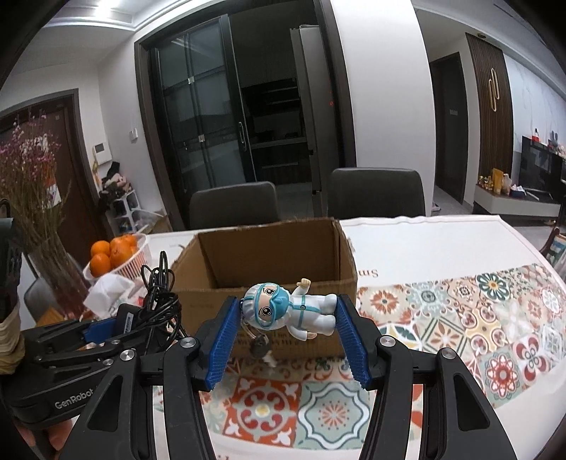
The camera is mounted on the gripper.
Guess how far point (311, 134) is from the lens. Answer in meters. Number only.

1.475

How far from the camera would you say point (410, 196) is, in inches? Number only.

28.0

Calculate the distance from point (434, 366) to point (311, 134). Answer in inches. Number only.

65.4

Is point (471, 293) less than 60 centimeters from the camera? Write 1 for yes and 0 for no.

1

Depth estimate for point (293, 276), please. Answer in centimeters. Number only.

38.1

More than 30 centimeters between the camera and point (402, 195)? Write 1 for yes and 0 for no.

1

